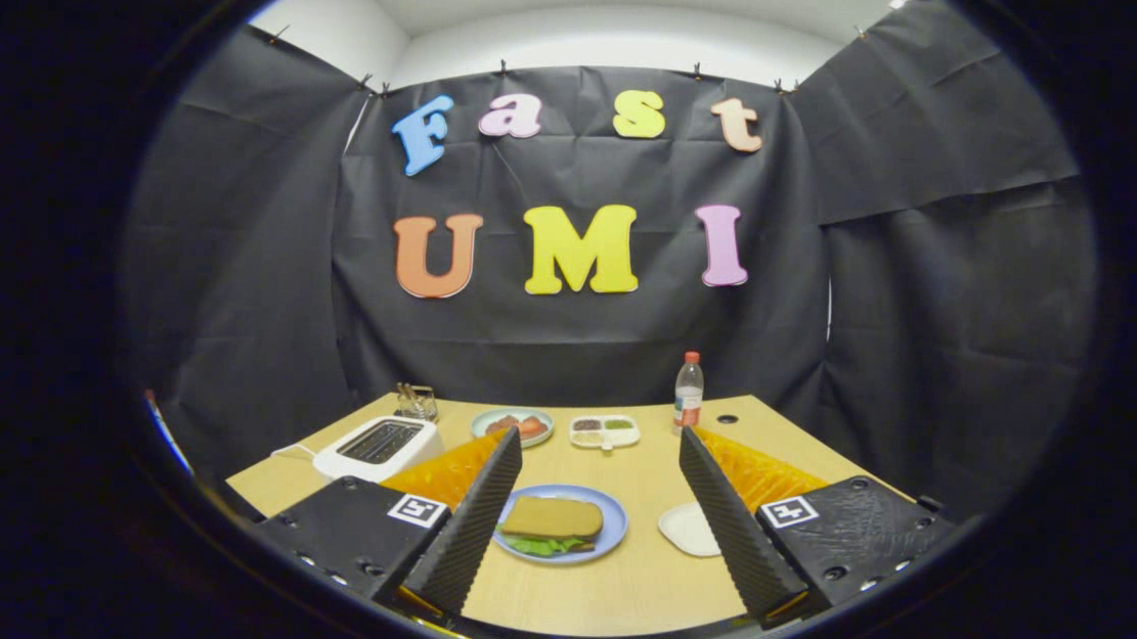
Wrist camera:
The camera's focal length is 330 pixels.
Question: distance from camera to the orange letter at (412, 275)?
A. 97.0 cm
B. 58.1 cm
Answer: A

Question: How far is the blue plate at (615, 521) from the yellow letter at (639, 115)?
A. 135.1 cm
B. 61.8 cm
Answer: A

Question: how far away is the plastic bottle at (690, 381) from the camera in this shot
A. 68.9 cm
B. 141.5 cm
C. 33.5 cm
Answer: A

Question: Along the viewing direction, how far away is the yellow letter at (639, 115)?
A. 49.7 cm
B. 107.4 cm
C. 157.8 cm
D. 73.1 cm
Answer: B

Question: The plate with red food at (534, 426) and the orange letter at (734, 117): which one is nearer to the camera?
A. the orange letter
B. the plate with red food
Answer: B

